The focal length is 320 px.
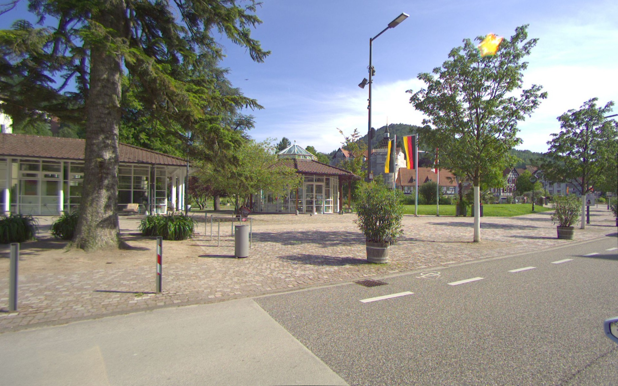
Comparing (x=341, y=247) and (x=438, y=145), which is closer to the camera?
(x=341, y=247)

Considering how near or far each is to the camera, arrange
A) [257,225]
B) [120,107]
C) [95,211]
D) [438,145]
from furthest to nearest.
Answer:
[257,225], [438,145], [120,107], [95,211]

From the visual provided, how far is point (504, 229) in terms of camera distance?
50.9ft

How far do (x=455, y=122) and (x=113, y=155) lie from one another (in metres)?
10.6

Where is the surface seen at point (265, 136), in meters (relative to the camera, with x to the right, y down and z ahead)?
(-2.52, -3.09, 17.37)

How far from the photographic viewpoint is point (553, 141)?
2003 cm

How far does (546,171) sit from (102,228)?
2141 centimetres

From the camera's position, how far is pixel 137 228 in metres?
11.9

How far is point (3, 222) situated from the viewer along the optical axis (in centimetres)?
895

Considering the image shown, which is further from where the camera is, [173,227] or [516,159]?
[516,159]

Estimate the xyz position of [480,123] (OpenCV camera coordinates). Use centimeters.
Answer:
(590, -243, 1107)

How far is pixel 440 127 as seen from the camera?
12241 mm

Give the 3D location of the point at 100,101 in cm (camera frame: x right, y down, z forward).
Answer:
(-554, -238, 833)

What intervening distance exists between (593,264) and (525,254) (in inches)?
63.8

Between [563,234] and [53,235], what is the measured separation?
19160 mm

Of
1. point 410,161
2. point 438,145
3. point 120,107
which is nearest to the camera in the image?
point 120,107

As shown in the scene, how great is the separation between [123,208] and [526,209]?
37639mm

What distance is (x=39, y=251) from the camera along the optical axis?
292 inches

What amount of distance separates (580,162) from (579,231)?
17.4 ft

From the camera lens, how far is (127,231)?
456 inches

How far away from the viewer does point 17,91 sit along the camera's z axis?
829 centimetres

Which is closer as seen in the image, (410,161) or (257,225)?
(257,225)

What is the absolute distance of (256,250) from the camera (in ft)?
28.9
